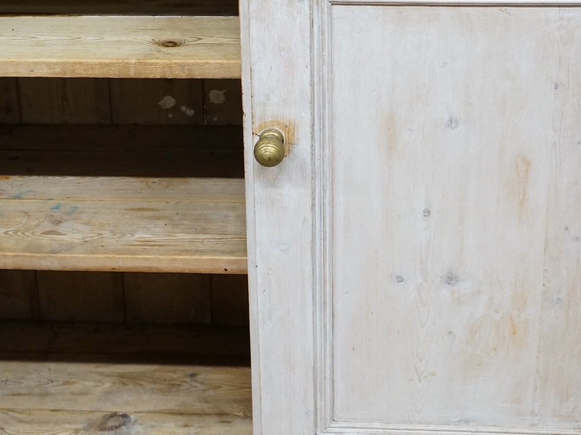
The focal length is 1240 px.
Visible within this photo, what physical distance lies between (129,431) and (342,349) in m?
0.45

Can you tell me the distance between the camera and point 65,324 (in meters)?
2.29

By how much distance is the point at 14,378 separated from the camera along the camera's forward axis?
2.13m

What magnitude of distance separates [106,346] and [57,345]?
0.29 ft

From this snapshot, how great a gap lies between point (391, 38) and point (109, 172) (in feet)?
2.07

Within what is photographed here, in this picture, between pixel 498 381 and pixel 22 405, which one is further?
pixel 22 405

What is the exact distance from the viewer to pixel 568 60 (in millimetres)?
1507

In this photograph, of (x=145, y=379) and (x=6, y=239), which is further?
(x=145, y=379)

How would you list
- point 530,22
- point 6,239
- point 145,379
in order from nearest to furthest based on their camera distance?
point 530,22 → point 6,239 → point 145,379

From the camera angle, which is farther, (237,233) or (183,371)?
(183,371)

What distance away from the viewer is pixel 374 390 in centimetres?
175

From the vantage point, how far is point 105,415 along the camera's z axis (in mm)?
2029

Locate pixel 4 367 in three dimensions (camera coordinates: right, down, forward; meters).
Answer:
(-0.50, 0.26, 2.16)

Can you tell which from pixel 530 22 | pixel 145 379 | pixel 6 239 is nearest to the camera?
pixel 530 22

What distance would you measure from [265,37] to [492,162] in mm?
331

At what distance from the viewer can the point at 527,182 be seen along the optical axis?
159 cm

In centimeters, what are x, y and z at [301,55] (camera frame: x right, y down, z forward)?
(1, -20, 151)

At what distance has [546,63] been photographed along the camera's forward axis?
1.51m

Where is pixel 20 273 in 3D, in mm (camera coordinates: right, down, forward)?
(-493, 103, 2244)

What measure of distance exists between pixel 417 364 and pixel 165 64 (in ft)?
1.79

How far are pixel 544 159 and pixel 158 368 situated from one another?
0.86 m

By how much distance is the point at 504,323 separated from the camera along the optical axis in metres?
1.69

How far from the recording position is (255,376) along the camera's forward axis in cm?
176
